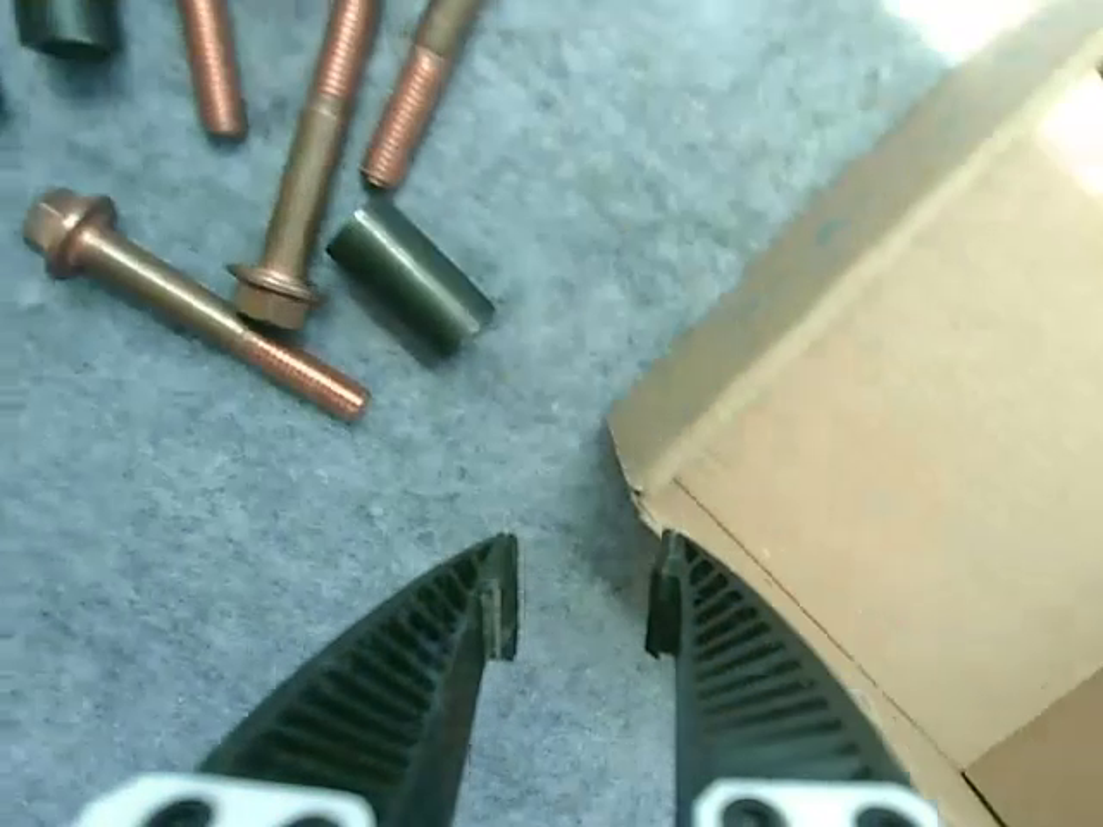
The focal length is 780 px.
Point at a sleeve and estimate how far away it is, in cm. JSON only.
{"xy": [411, 279], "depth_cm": 16.3}
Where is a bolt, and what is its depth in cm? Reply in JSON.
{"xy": [190, 302], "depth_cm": 16.6}
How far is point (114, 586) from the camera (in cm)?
18.9
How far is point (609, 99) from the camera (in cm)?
17.1
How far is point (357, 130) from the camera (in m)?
0.169
